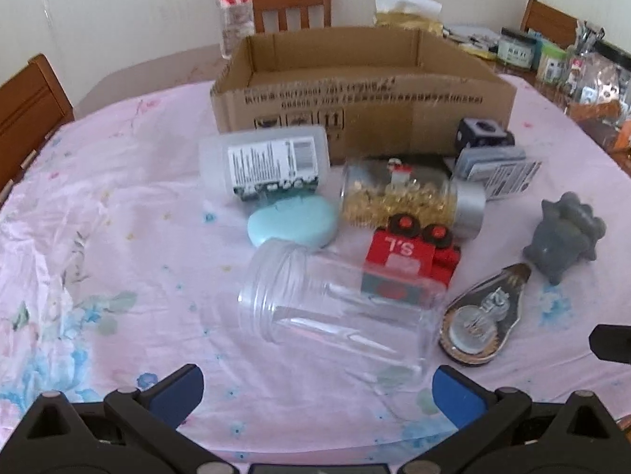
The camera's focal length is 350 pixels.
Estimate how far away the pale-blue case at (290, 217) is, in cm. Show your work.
Actual size ≈ 5.8 cm
Edge pixels: (248, 217), (339, 219)
Apparent size = √((339 - 248)² + (219 - 217)²) = 91 px
Distance from the camera = focal length × actual size / apparent size = 350 × 5.8 / 91 = 22.3 cm
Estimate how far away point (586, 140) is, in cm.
33.1
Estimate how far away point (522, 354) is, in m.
0.173
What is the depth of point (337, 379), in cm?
17.3
